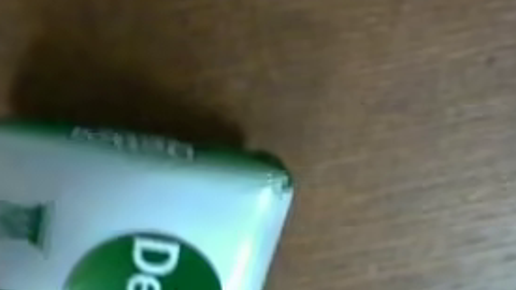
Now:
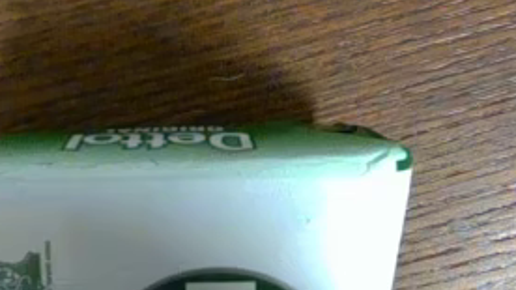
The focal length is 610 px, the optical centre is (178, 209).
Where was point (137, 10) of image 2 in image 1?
[176, 34]
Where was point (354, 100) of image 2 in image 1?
[325, 106]
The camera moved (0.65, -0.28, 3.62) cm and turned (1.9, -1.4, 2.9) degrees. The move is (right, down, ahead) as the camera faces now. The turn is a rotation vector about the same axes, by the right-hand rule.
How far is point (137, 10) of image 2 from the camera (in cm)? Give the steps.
Match in image 1: (176, 34)
Lens distortion: small
Corrected for the turn = (176, 34) rotated by (-1.9, 1.4, -2.9) degrees = (183, 56)
Disparity in x = 183 - 137 = 46 px
Pixels from centre = 183 - 178 = 5 px
Depth = (focal length · move right - pixels from centre · move ahead) / disparity = (610 · 0.65 - 5 · 3.62) / 46 = (396.5 - 18.1) / 46 = 378.4 / 46 = 8.2 cm
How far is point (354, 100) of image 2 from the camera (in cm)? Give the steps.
Match in image 1: (325, 106)
Lens distortion: small
Corrected for the turn = (325, 106) rotated by (-1.9, 1.4, -2.9) degrees = (335, 118)
Disparity in x = 335 - 354 = -19 px
Pixels from centre = 335 - 178 = 157 px
Depth = (focal length · move right - pixels from centre · move ahead) / disparity = (610 · 0.65 - 157 · 3.62) / (-19) = (396.5 - 568.34) / (-19) = -171.84 / (-19) = 9.0 cm
